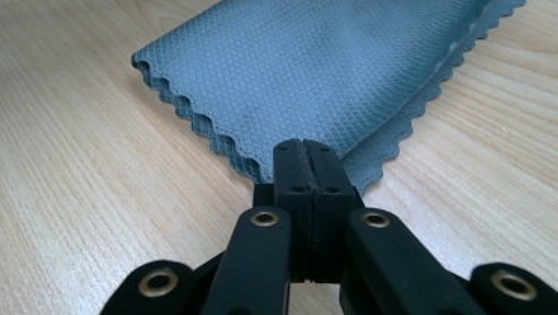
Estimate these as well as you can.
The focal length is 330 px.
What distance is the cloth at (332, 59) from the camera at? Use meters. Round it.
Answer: It's about 0.13 meters away.
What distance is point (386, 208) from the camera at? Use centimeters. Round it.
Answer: Looks like 12 centimeters.
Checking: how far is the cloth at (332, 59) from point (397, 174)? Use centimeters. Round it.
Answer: Roughly 5 centimeters.
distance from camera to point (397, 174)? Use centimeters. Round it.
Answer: Maybe 13 centimeters.
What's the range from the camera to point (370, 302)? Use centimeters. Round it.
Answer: Estimated at 6 centimeters.
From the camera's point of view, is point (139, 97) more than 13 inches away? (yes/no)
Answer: no
